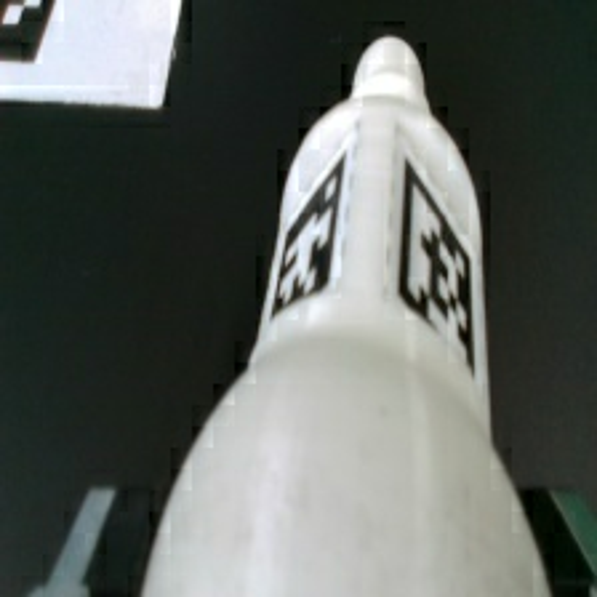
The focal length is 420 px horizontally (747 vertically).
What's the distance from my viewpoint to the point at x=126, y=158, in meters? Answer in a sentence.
The z-distance from the camera to the point at x=126, y=158 is 0.144 m.
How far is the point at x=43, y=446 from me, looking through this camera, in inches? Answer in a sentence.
The point at x=43, y=446 sits 4.4 in from the camera.
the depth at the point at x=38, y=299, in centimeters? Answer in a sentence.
The estimated depth of the point at x=38, y=299 from the camera is 12.6 cm.
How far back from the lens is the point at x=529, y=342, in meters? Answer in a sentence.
The point at x=529, y=342 lies at roughly 0.119 m from the camera.
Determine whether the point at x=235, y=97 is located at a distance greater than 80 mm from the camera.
yes
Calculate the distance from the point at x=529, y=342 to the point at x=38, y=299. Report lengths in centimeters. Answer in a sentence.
The estimated distance from the point at x=38, y=299 to the point at x=529, y=342 is 14.3 cm.
